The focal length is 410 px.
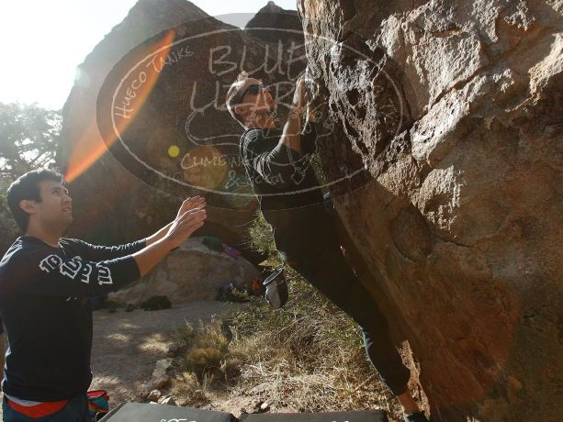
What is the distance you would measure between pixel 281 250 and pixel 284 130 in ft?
2.24

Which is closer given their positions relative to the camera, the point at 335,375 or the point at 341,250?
the point at 341,250

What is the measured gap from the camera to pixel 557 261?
1.30 meters

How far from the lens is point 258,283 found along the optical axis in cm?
639

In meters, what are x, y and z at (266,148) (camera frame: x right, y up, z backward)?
(-0.08, 0.34, -2.21)

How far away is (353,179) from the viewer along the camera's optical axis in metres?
2.03

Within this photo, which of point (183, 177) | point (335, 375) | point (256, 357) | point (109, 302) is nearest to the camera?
point (335, 375)

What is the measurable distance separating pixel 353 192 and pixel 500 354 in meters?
0.90

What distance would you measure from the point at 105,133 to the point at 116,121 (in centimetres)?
107

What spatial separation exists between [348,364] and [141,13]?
41.4 ft

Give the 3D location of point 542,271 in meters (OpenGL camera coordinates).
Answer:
(0.81, -0.19, -1.33)

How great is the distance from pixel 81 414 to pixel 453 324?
1751mm

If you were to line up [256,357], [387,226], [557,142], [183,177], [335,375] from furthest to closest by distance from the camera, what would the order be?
1. [183,177]
2. [256,357]
3. [335,375]
4. [387,226]
5. [557,142]

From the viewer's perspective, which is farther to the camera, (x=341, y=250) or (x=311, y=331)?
(x=311, y=331)

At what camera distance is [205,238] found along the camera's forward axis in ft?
36.9

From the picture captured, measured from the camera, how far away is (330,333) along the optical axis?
4045 millimetres

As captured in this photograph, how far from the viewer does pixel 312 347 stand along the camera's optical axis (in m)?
4.39

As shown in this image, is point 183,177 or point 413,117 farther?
point 183,177

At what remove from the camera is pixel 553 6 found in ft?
4.15

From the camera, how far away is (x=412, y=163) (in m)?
1.61

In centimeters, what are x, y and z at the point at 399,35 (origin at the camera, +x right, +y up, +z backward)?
(47, 70, -166)

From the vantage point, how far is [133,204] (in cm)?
1263

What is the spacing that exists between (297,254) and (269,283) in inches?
18.1
